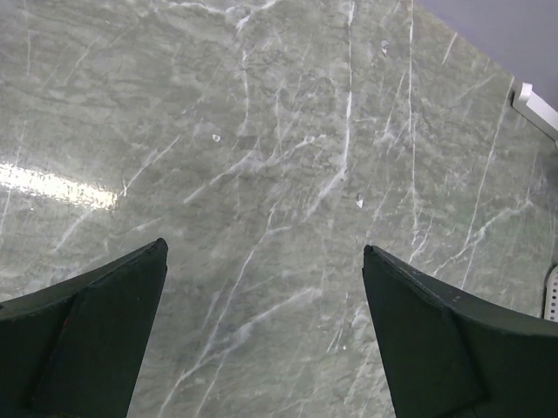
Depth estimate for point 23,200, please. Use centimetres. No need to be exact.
24
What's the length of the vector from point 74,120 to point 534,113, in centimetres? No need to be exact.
65
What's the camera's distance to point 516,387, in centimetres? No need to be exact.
6
